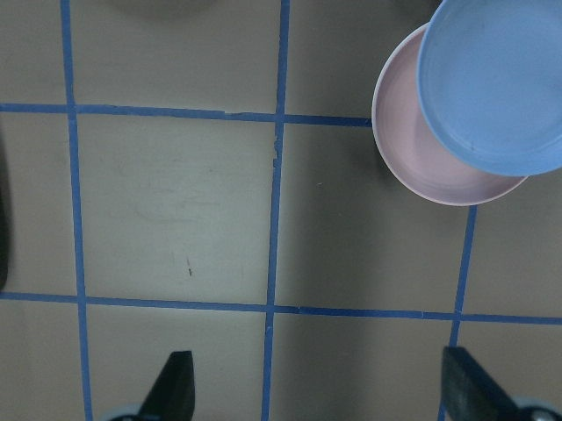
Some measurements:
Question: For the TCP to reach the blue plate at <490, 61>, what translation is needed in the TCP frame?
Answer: Shift 0.199 m to the right, 0.183 m up and 0.272 m forward.

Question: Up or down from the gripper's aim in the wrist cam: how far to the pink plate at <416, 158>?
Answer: Target offset 0.086 m up.

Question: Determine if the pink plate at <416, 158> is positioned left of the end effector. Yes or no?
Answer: no

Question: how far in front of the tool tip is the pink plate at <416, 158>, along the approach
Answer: About 0.323 m along the axis.

